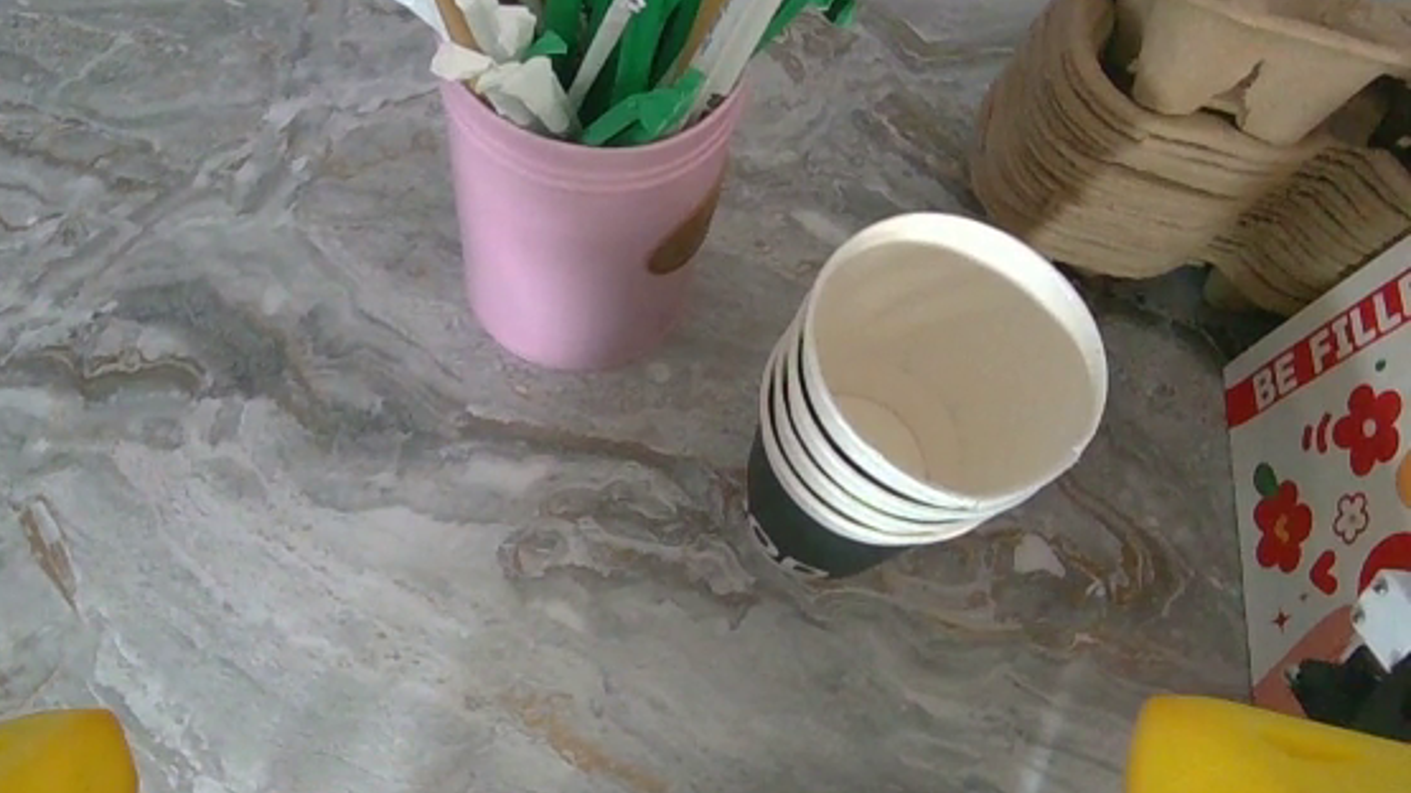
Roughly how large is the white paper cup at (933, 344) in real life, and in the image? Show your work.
Real span ≈ 8.8 cm
Opposite edges: (838, 249), (1061, 472)
Span in the image = √((1061 − 838)² + (472 − 249)²) = 315 px
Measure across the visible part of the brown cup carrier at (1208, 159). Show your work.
Real span ≈ 15.8 cm
Opposite edges: (1028, 36), (1362, 264)
Span in the image = √((1362 − 1028)² + (264 − 36)²) = 404 px
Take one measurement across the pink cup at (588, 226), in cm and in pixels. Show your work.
Real span ≈ 9.5 cm
Opposite edges: (460, 223), (706, 230)
Span in the image = √((706 − 460)² + (230 − 223)²) = 246 px
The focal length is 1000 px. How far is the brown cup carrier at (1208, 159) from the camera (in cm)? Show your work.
Distance from the camera = focal length × real span ÷ span in the image = 1000 × 15.8 ÷ 404 = 39.1 cm
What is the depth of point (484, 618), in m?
0.399
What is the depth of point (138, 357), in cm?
43.7
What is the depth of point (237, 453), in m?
0.422
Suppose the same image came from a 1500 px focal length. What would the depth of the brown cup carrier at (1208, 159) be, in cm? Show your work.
Distance from the camera = focal length × real span ÷ span in the image = 1500 × 15.8 ÷ 404 = 58.7 cm
